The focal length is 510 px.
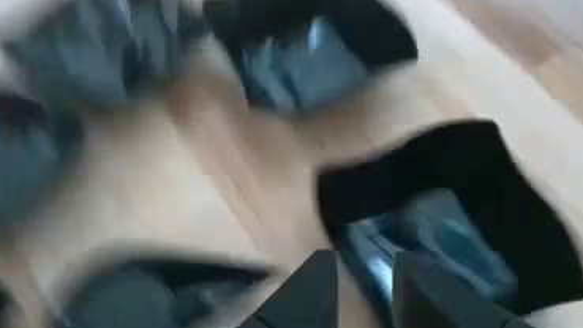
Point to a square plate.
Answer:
[452,227]

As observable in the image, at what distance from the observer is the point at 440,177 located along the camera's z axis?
215 millimetres

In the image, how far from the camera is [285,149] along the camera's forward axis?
25.5 cm

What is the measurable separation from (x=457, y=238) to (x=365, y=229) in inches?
1.45

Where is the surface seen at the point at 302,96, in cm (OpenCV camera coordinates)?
(0.6, -3.1, 24.3)

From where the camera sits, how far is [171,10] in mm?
274

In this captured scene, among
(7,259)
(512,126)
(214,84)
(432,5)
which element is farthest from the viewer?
(432,5)

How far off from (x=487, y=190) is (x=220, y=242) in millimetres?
117

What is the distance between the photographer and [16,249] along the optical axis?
235 millimetres

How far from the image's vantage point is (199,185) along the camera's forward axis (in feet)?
0.811

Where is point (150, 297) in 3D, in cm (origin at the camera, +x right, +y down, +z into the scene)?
(-5.9, 5.7, 21.8)

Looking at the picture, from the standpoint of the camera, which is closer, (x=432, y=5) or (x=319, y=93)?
(x=319, y=93)

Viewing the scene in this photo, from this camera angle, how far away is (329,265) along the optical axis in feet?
0.316

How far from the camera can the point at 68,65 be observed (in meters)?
0.262

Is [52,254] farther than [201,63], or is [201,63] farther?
[201,63]

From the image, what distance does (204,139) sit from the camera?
0.854 feet

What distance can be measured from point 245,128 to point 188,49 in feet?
0.168

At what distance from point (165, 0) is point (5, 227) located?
137 millimetres
